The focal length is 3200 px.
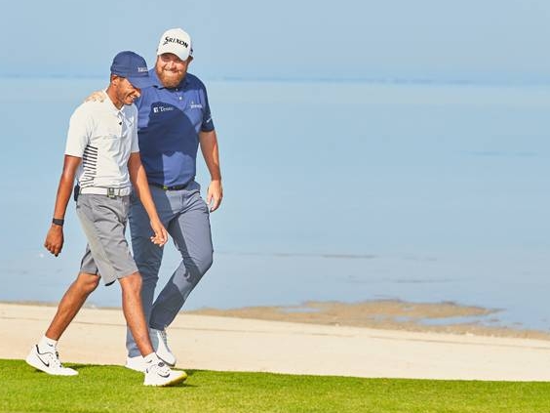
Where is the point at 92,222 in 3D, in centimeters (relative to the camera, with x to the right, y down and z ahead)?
(-96, 8, 1686)

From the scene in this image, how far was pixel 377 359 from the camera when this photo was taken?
2455 centimetres

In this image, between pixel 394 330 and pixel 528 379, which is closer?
pixel 528 379

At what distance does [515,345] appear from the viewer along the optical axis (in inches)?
1069

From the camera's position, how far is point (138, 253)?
59.9 ft

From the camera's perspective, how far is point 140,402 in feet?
51.7

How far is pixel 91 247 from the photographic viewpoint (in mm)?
16903

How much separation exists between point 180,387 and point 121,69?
1.70 m

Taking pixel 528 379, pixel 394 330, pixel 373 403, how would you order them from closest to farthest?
1. pixel 373 403
2. pixel 528 379
3. pixel 394 330

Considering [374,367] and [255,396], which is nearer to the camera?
[255,396]

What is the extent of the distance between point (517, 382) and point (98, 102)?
11.7ft

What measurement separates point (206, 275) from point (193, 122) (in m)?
20.0

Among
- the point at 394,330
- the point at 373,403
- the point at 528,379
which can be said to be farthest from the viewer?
the point at 394,330

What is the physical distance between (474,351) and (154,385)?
936 centimetres

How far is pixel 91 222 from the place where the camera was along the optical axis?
16.9 m

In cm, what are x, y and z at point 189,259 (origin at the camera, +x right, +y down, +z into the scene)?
(-49, 30, 1826)

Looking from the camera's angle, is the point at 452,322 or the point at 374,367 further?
the point at 452,322

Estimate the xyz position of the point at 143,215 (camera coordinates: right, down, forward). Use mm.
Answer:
(-735, 49, 17935)

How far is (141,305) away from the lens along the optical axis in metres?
17.0

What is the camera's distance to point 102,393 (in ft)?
53.0

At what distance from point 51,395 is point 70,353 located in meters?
7.82

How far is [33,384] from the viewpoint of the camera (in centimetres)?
1660

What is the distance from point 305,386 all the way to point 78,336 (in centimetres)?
835
